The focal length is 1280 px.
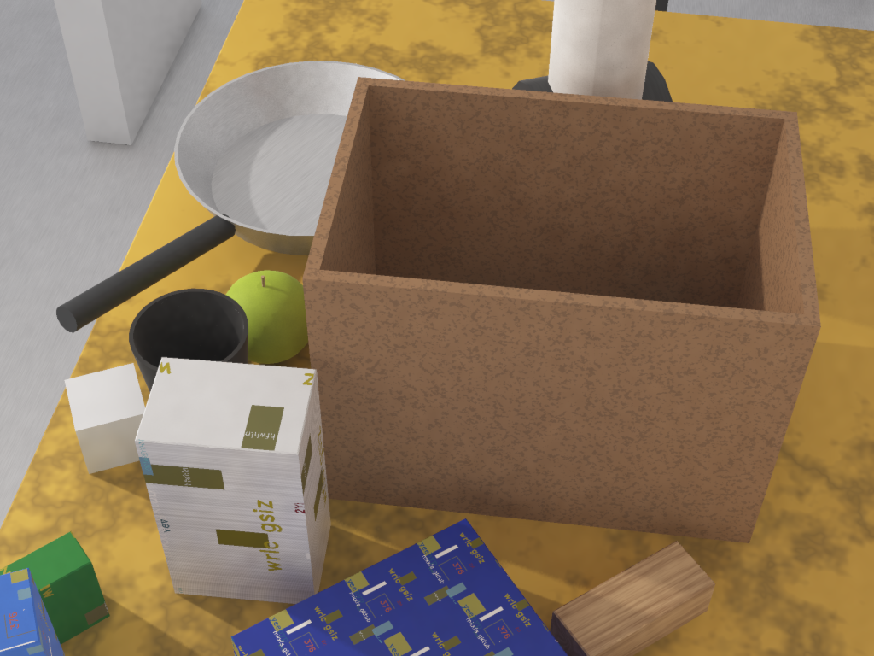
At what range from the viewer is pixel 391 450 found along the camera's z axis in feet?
2.838

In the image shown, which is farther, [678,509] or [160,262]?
[160,262]

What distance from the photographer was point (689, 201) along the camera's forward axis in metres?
0.923

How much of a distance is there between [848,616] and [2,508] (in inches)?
55.05

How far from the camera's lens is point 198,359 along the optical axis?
0.945 metres

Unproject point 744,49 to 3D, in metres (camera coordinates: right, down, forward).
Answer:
(0.310, -0.280, 1.294)

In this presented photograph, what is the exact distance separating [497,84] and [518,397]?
525 millimetres

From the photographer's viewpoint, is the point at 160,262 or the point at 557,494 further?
the point at 160,262

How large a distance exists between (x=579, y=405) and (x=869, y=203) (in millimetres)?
468

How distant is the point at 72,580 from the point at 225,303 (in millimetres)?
217

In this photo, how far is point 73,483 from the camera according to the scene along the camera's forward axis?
0.923 metres

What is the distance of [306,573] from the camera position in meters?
0.826

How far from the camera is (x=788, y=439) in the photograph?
0.955 meters

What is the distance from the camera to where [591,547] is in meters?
0.888

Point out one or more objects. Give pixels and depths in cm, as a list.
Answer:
- box [237,478]: 75.7 cm
- block [634,606]: 81.7 cm

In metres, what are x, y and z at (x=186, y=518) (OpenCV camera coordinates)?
(-0.155, 0.118, 0.794)

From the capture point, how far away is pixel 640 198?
0.927 m
